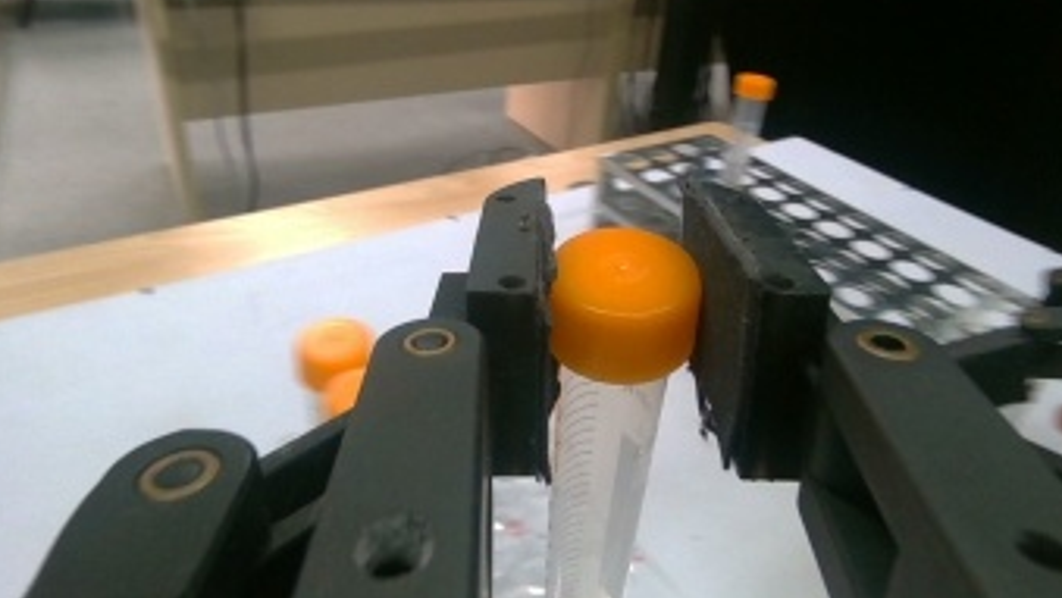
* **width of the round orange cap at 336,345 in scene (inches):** 0.8
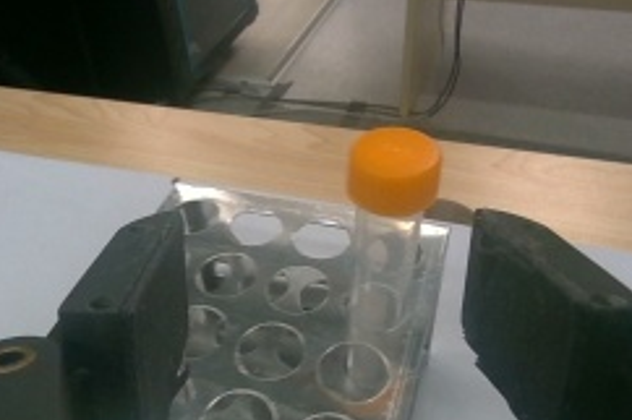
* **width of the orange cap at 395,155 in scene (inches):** 0.8
